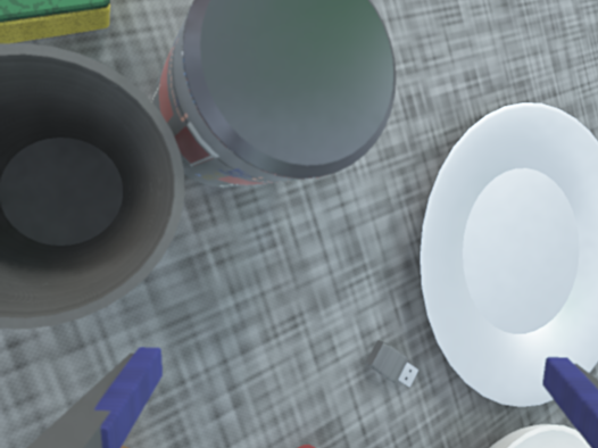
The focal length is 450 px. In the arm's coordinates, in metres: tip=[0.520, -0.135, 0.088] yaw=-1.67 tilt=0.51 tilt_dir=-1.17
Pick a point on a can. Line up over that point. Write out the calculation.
Can: pixel (276, 73)
Going straight down, the gripper lands at: (236, 289)
Offset right in the image ≈ -0.020 m (measured parallel to the ground, though from here the point appears right of the landing spot)
Offset up in the image ≈ 0.086 m
Image right, in the arm's axes = (cos(yaw), sin(yaw)) = (cos(-1.67), sin(-1.67)) = (-0.099, -0.995)
Image up, in the arm's axes = (-sin(yaw), cos(yaw)) = (0.995, -0.099)
Move = offset right × image right + offset up × image up = -0.020 × (-0.099, -0.995) + 0.086 × (0.995, -0.099) = (0.088, 0.011) m
Target = tip + move = (0.520, -0.135) + (0.088, 0.011) = (0.608, -0.124) m
Distance to move = √(0.088² + 0.011²) = 0.089 m
Lined up before the move (within 0.02 m)? 0.089 ≥ 0.02, so no
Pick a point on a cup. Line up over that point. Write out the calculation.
Cup: pixel (79, 185)
Going straight down, the gripper lands at: (236, 289)
Offset right in the image ≈ -0.077 m
Offset up in the image ≈ 0.053 m
Image right, in the arm's axes = (cos(yaw), sin(yaw)) = (cos(-1.67), sin(-1.67)) = (-0.099, -0.995)
Image up, in the arm's axes = (-sin(yaw), cos(yaw)) = (0.995, -0.099)
Move = offset right × image right + offset up × image up = -0.077 × (-0.099, -0.995) + 0.053 × (0.995, -0.099) = (0.060, 0.071) m
Target = tip + move = (0.520, -0.135) + (0.060, 0.071) = (0.580, -0.064) m
Distance to move = √(0.060² + 0.071²) = 0.093 m
Lined up before the move (within 0.02 m)? 0.093 ≥ 0.02, so no
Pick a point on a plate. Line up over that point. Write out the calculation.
Plate: pixel (524, 251)
Going straight down, the gripper lands at: (236, 289)
Offset right in the image ≈ 0.216 m
Offset up in the image ≈ 0.015 m
Image right, in the arm's axes = (cos(yaw), sin(yaw)) = (cos(-1.67), sin(-1.67)) = (-0.099, -0.995)
Image up, in the arm's axes = (-sin(yaw), cos(yaw)) = (0.995, -0.099)
Move = offset right × image right + offset up × image up = 0.216 × (-0.099, -0.995) + 0.015 × (0.995, -0.099) = (-0.006, -0.216) m
Target = tip + move = (0.520, -0.135) + (-0.006, -0.216) = (0.514, -0.351) m
Distance to move = √((-0.006)² + (-0.216)²) = 0.216 m
Lined up before the move (within 0.02 m)? 0.216 ≥ 0.02, so no
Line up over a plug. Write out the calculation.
Plug: pixel (391, 363)
Going straight down, the gripper lands at: (236, 289)
Offset right in the image ≈ 0.096 m
Offset up in the image ≈ -0.049 m
Image right, in the arm's axes = (cos(yaw), sin(yaw)) = (cos(-1.67), sin(-1.67)) = (-0.099, -0.995)
Image up, in the arm's axes = (-sin(yaw), cos(yaw)) = (0.995, -0.099)
Move = offset right × image right + offset up × image up = 0.096 × (-0.099, -0.995) + (-0.049) × (0.995, -0.099) = (-0.058, -0.091) m
Target = tip + move = (0.520, -0.135) + (-0.058, -0.091) = (0.462, -0.226) m
Distance to move = √((-0.058)² + (-0.091)²) = 0.108 m
Lined up before the move (within 0.02 m)? 0.108 ≥ 0.02, so no
